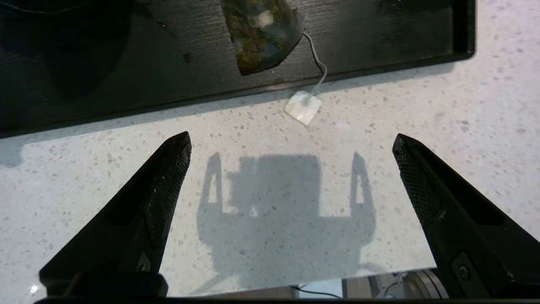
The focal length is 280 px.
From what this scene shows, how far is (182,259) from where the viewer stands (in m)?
0.232

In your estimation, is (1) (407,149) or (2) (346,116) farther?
(2) (346,116)

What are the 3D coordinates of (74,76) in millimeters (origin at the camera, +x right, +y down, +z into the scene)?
(-138, -52, 190)

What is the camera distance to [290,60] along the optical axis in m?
0.187

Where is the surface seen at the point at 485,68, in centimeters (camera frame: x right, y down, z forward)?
(14.8, -5.8, 19.1)

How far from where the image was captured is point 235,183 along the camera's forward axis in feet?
0.703

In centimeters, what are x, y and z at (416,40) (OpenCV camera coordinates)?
(9.5, -7.4, 18.1)

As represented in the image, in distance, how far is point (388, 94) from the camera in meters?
0.196

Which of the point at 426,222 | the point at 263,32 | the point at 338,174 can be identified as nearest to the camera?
the point at 426,222

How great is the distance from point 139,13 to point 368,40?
152mm

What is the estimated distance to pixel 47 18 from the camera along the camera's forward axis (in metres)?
0.180

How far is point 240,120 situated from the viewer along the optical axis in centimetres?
20.1

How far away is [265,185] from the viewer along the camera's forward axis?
21.5 centimetres

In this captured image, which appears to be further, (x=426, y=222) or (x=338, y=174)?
(x=338, y=174)

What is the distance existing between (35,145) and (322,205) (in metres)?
0.225

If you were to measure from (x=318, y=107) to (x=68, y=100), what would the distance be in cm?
17.8

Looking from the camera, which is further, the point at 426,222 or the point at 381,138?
the point at 381,138

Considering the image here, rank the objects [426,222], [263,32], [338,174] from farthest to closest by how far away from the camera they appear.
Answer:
[338,174] → [263,32] → [426,222]

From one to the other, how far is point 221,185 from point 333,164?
88 millimetres

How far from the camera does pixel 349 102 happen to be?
19.8 centimetres

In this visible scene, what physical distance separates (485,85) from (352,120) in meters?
0.095

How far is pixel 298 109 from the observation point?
0.653ft

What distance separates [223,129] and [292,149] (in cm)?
5.3
